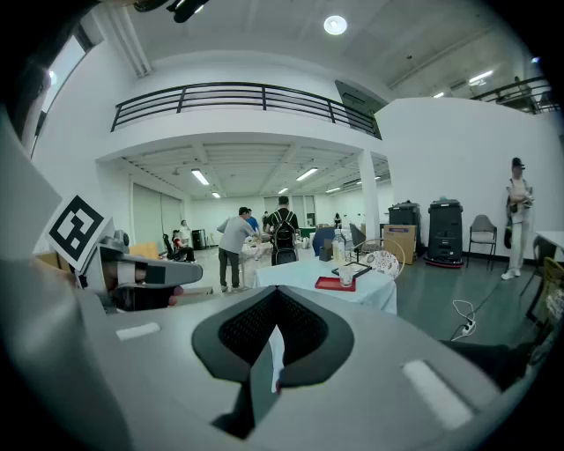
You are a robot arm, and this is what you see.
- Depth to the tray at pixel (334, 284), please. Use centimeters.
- It's 62.8 centimeters away.
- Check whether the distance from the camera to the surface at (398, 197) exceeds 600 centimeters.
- No.
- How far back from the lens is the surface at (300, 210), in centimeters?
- Somewhere near 588.4 centimeters.
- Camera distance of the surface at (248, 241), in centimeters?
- 305.2 centimeters.
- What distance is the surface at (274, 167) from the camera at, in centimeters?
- 398.3 centimeters or so.
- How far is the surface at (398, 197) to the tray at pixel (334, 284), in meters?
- Close to 3.264 meters.
